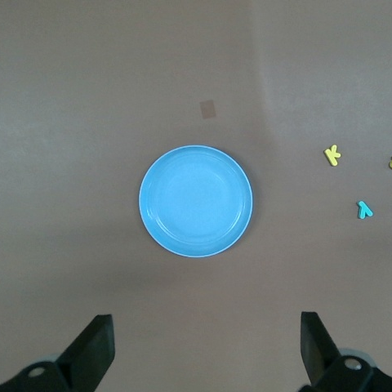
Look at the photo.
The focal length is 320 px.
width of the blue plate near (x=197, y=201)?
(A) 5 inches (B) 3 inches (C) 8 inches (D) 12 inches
C
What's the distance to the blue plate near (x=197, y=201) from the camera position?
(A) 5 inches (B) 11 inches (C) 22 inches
C
